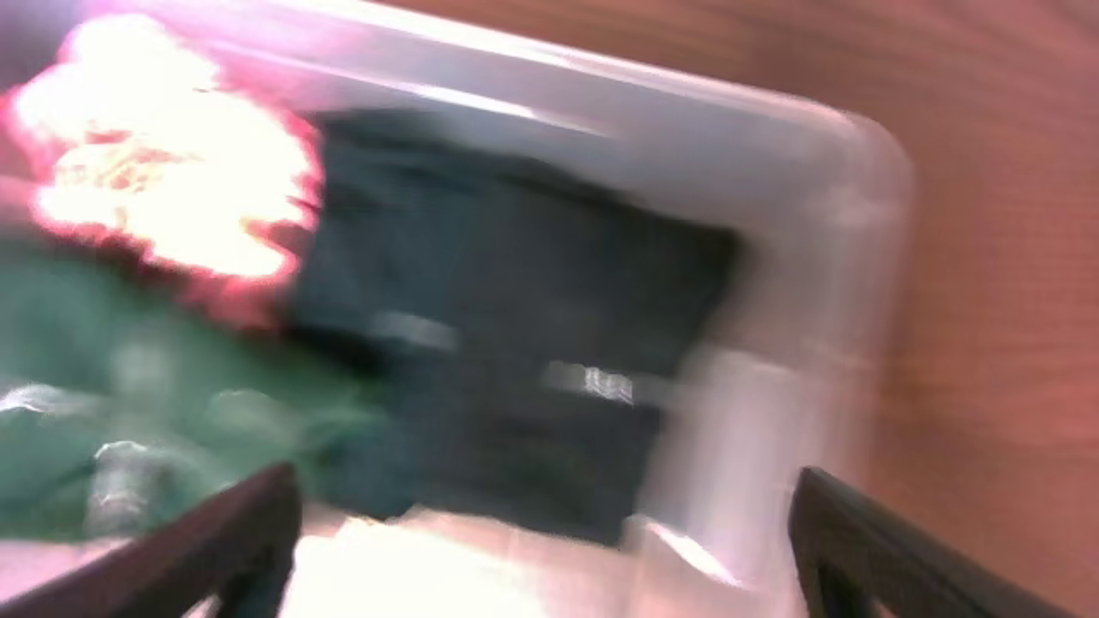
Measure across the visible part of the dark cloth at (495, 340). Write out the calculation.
True size: about 19.2 cm
Opposite edges: (304, 267), (658, 403)
Size in the image = sqrt((658 - 304)^2 + (403 - 267)^2) = 379 px
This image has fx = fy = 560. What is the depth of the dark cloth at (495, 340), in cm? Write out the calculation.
Distance from the camera = focal length * true size / size in the image = 560 * 19.2 / 379 = 28.4 cm
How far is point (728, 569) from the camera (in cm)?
31.6
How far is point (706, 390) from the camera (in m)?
0.325
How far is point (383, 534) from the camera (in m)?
0.314
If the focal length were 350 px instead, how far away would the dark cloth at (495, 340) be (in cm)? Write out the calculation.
Distance from the camera = focal length * true size / size in the image = 350 * 19.2 / 379 = 17.7 cm
